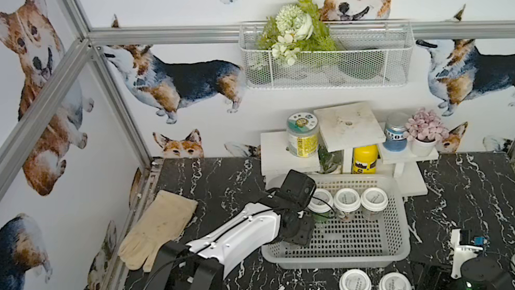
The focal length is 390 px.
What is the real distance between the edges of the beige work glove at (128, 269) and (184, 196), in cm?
24.7
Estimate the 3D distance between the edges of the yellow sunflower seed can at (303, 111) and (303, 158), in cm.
11.8
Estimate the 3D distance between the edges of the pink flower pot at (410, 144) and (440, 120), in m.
0.090
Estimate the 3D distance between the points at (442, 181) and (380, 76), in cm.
42.0
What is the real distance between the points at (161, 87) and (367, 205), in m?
0.650
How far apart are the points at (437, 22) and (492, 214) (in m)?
0.540
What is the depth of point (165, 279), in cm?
51.2
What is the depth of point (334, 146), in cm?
96.5
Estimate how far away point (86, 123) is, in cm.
94.3
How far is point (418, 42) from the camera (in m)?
0.997
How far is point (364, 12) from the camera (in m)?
0.931
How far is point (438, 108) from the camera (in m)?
1.148
